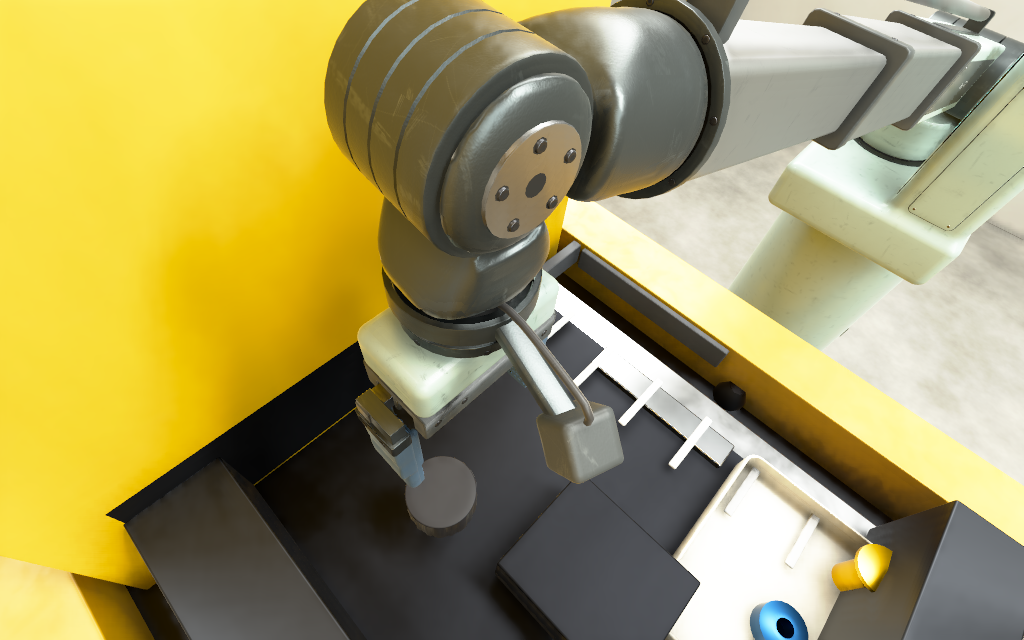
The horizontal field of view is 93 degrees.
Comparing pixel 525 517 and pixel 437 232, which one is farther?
pixel 525 517

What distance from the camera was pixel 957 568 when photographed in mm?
341

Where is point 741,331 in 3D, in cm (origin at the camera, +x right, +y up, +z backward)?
(24.7, -1.2, -52.8)

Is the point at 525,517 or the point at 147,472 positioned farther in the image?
the point at 525,517

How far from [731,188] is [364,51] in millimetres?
2301

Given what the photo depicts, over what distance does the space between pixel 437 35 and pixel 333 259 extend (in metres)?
0.23

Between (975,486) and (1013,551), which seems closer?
(1013,551)

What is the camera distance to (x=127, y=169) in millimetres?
208

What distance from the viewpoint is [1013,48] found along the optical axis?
0.70 metres

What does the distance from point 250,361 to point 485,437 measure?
8.84 inches

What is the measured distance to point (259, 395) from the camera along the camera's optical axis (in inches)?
14.29

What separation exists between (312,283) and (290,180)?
0.08 metres

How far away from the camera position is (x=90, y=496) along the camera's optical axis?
304 mm

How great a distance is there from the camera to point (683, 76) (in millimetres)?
180

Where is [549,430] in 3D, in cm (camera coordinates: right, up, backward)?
(1.4, -4.2, -18.7)

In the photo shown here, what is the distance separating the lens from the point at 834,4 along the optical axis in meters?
2.09

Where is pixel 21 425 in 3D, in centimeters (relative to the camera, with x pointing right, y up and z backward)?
(-24.4, -5.2, -24.3)

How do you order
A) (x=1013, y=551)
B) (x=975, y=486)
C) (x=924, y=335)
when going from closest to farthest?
(x=1013, y=551), (x=975, y=486), (x=924, y=335)

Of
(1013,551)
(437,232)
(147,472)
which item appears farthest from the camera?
(1013,551)

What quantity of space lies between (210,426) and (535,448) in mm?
272

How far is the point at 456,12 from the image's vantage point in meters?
0.13

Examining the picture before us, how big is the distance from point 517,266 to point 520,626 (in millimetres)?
332

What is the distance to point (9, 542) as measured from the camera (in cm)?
28.1
